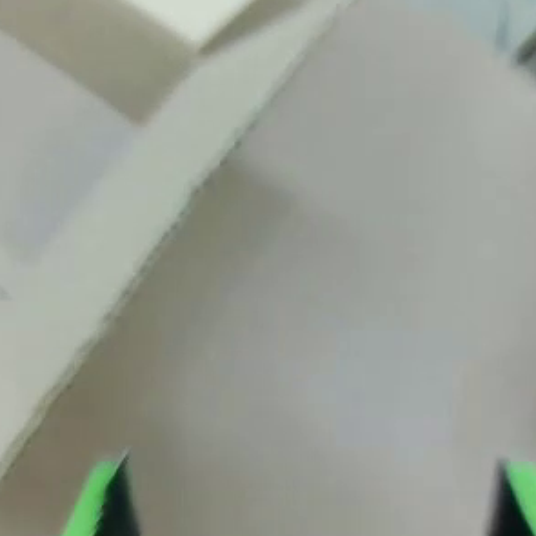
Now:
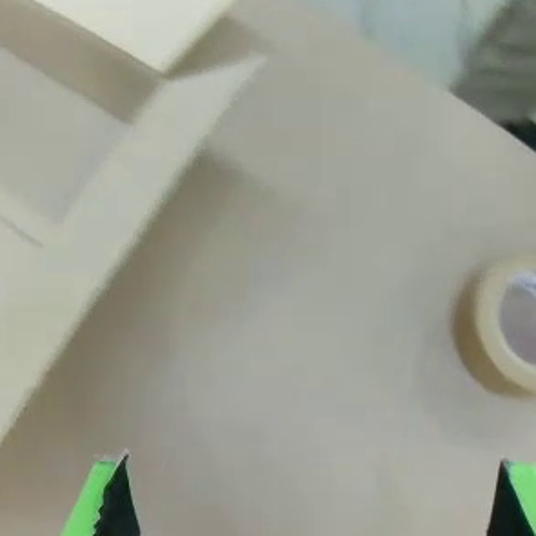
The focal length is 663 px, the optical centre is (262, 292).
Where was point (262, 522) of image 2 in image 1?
out of view
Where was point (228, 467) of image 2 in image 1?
out of view
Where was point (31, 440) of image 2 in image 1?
out of view
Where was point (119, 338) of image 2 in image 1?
[99, 420]
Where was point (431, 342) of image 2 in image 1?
[531, 439]
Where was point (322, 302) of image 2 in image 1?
[388, 381]
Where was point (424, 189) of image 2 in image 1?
[526, 227]
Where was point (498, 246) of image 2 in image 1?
out of view
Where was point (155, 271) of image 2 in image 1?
[154, 326]
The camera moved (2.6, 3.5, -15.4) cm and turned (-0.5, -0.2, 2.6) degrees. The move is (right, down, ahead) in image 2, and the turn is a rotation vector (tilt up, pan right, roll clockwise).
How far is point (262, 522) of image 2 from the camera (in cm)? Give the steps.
Match in image 1: out of view, so can't triangulate
Depth by eye ≈ 47.7 cm
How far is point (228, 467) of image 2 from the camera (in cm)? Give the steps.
Match in image 1: out of view, so can't triangulate
Depth by eye ≈ 48.6 cm
